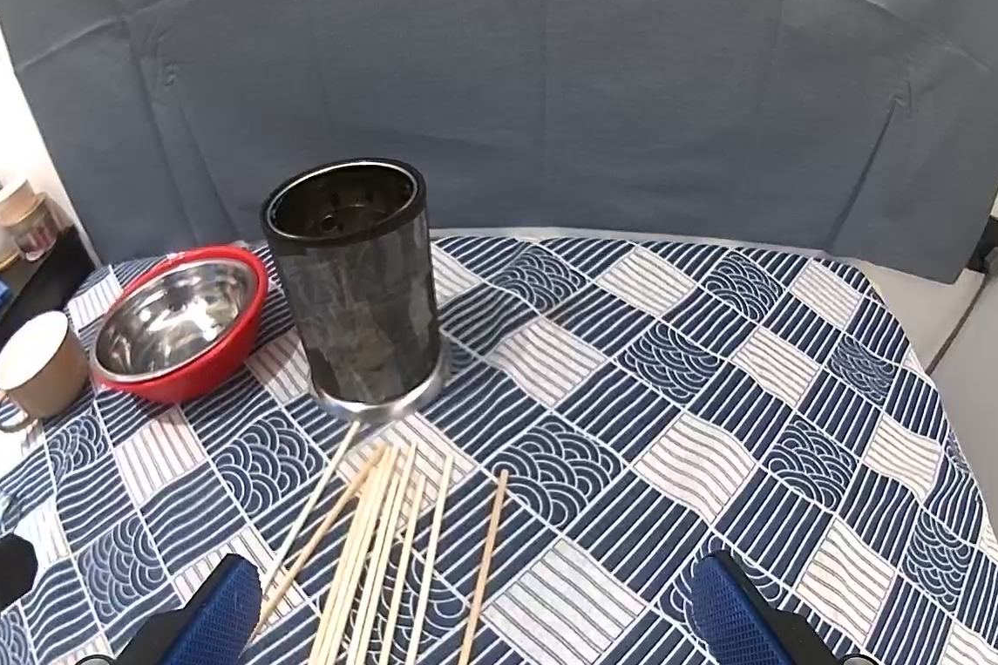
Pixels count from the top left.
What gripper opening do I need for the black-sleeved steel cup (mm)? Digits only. 96
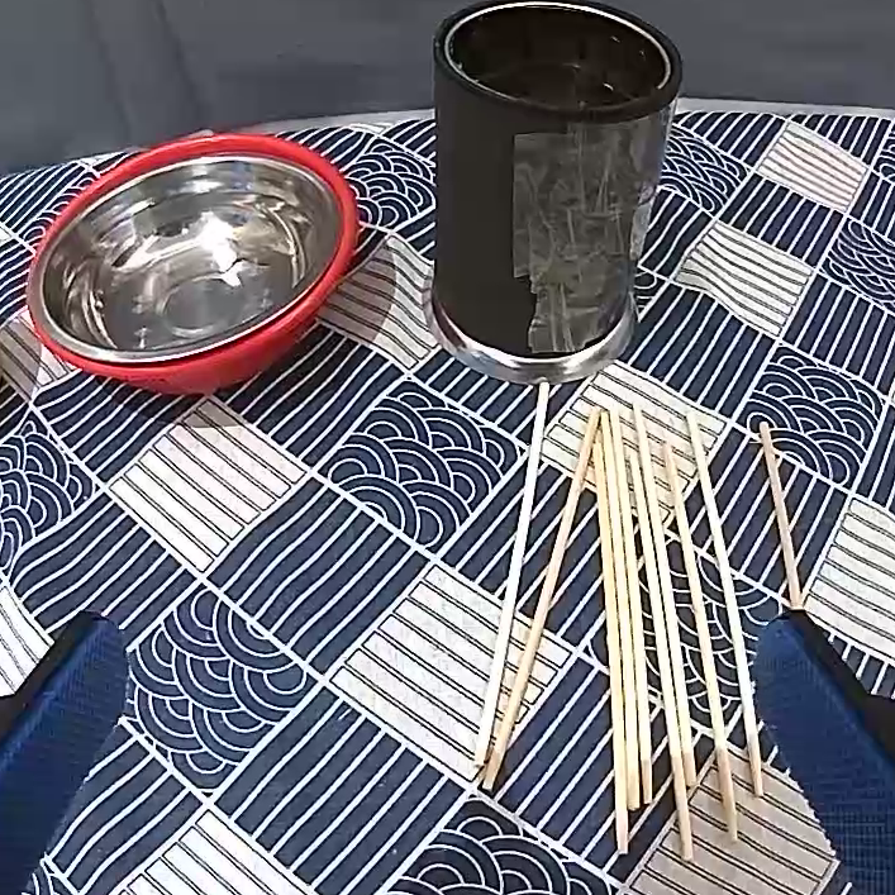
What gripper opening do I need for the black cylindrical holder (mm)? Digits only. 97
